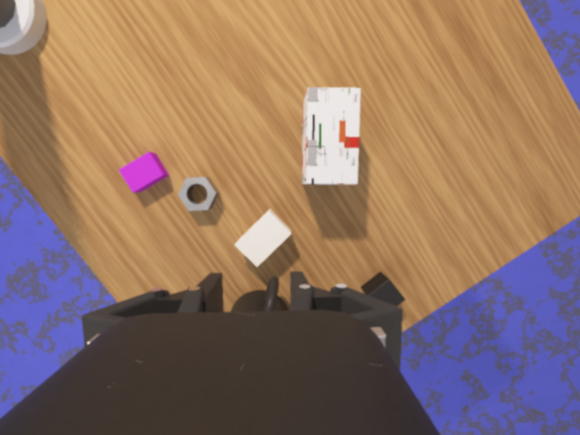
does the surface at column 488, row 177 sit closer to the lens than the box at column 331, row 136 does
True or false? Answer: false
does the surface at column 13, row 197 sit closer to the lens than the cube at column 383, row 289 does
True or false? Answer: false
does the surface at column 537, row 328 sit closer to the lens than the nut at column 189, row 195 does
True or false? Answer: false
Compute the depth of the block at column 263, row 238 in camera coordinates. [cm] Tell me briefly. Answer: 34.0 cm.
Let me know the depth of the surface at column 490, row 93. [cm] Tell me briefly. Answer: Approximately 36.4 cm.
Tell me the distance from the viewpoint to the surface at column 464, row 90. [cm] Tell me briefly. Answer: Somewhere near 36.2 cm.
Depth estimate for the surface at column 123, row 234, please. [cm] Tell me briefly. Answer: Estimated at 37.0 cm.
